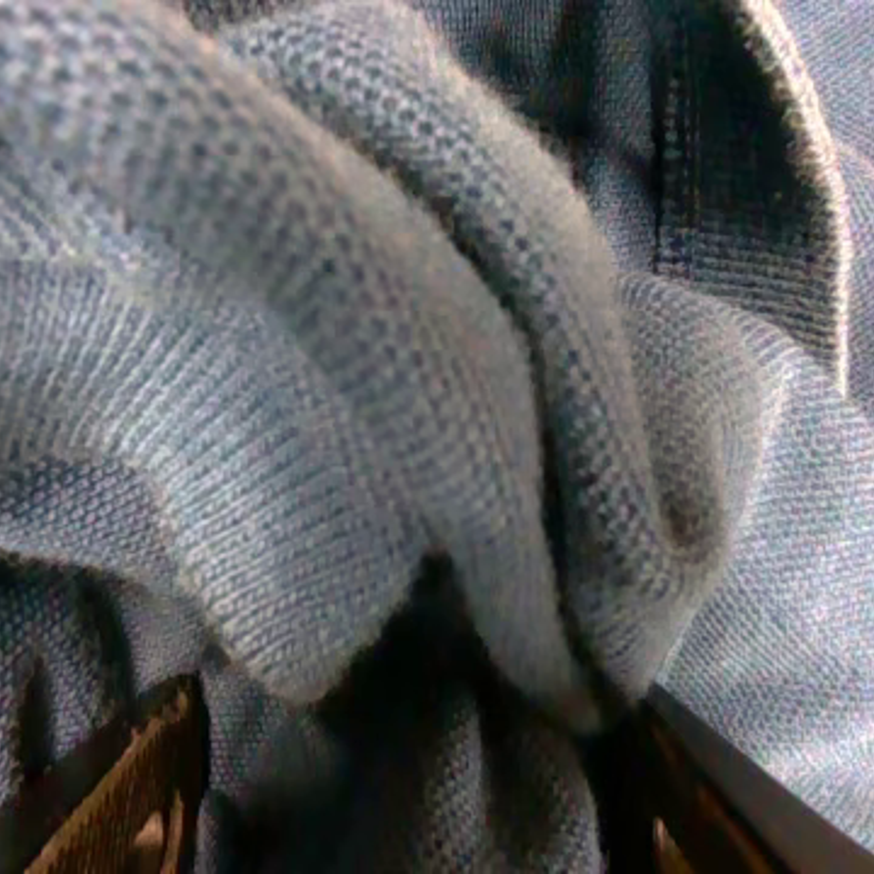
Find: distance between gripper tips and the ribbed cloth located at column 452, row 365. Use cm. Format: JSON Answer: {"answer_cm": 4.8}
